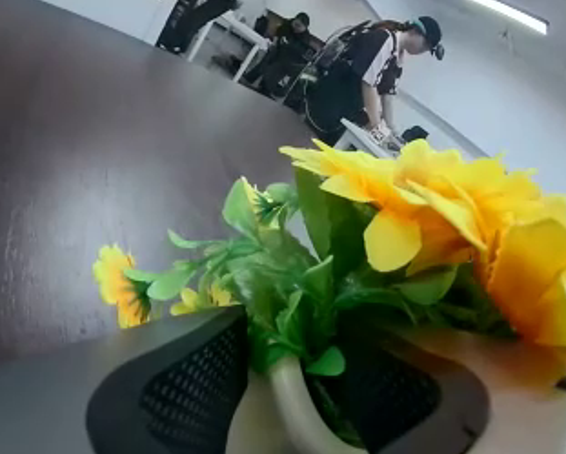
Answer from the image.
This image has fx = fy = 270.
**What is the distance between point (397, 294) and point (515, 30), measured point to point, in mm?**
4863

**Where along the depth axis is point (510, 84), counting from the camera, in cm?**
300.9

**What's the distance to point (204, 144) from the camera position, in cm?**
33.3

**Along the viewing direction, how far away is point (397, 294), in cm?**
9.8

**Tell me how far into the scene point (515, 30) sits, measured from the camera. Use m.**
2.475

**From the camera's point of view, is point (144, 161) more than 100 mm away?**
yep

